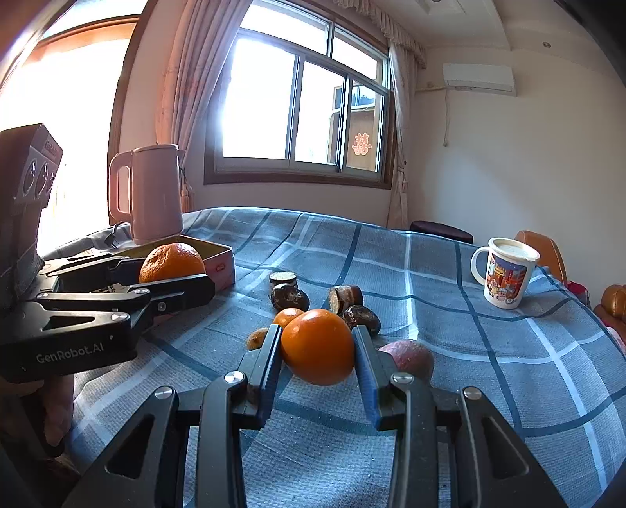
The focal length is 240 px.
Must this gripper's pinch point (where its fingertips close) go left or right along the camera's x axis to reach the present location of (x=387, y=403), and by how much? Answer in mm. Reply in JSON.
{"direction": "right", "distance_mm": 23}

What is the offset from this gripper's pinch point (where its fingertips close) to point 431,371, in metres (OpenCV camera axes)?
(0.081, 0.036, 0.016)

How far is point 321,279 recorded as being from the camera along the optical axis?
1.172 ft

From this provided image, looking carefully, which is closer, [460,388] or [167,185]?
[460,388]

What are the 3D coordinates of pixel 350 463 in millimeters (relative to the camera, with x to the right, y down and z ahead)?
(21, 117, 109)

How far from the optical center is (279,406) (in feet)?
0.49

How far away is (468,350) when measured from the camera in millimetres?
212

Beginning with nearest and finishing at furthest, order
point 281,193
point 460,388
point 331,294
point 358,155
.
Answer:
point 460,388 < point 331,294 < point 281,193 < point 358,155

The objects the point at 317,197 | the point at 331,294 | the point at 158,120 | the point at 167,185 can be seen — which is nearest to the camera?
the point at 331,294

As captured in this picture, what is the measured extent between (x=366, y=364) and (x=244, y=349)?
0.15 meters

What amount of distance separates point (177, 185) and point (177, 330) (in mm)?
418

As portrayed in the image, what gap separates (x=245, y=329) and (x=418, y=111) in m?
2.87

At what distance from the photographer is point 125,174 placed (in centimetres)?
41.1

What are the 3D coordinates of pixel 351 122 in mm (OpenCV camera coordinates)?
(317, -1304, 1831)

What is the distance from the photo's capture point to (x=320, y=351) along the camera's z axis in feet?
0.32

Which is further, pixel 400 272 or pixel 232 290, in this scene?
pixel 400 272

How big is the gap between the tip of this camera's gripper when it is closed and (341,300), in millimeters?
129

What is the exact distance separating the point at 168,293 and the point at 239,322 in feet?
0.45

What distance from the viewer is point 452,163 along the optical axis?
2004mm

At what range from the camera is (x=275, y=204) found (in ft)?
4.93

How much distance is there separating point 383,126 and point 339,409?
250.2 centimetres

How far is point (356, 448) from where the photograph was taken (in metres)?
0.12

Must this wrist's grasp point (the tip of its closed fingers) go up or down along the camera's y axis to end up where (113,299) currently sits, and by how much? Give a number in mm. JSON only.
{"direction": "up", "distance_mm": 23}

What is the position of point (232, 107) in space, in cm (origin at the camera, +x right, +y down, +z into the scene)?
(-50.3, -97.6, 114.1)

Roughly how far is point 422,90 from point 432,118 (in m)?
0.38

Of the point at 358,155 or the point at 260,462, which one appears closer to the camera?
the point at 260,462

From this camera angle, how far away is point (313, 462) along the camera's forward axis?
11.1 centimetres
